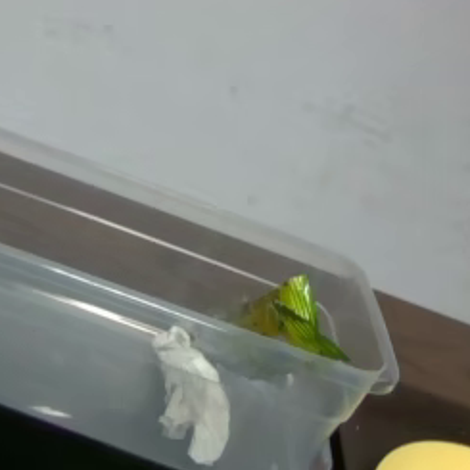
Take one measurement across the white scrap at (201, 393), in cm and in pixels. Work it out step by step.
Real span ≈ 2.6 cm
Endpoints: (167, 397), (222, 392)
Span in the image = √((222 − 167)² + (397 − 392)²) = 55 px
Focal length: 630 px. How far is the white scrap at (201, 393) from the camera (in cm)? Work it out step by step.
Distance = focal length × real span / span in the image = 630 × 2.6 / 55 = 29.8 cm
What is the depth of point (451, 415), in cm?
44.7
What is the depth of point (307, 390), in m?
0.283
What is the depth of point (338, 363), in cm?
27.4
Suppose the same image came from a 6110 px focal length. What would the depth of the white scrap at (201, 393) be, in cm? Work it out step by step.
Distance = focal length × real span / span in the image = 6110 × 2.6 / 55 = 288.8 cm
